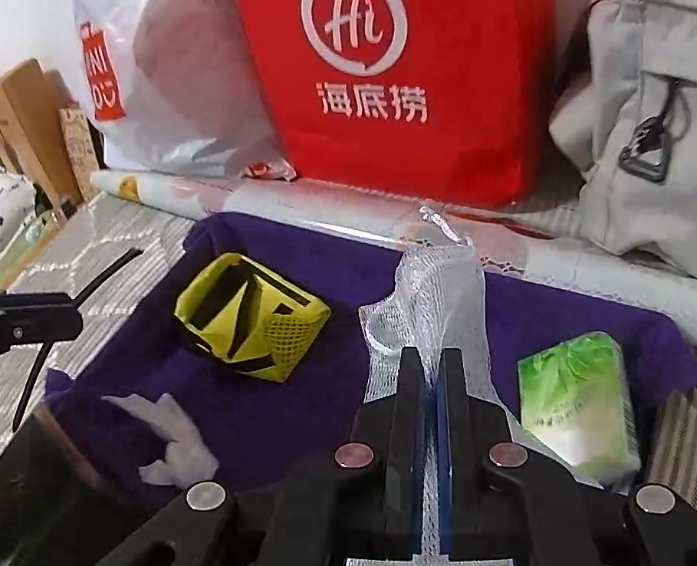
Operator: From this vantage point, how far off is the white crumpled cloth near (176, 440), in cm?
Robot: The camera is 25.2 centimetres from the white crumpled cloth near (176, 440).
Operator: If I'm looking through this camera, how far away is the spot at pixel (511, 399), in cm?
Robot: I'd say 24.5 centimetres.
Operator: How far apart, point to point, are the spot at pixel (30, 208) and the yellow pouch near (245, 317), in cm?
Robot: 113.4 centimetres
Operator: Point to the green tissue pack, then give the depth in cm.
Robot: (575, 409), 19.8 centimetres
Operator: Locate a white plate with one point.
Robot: I don't see any white plate in this image.
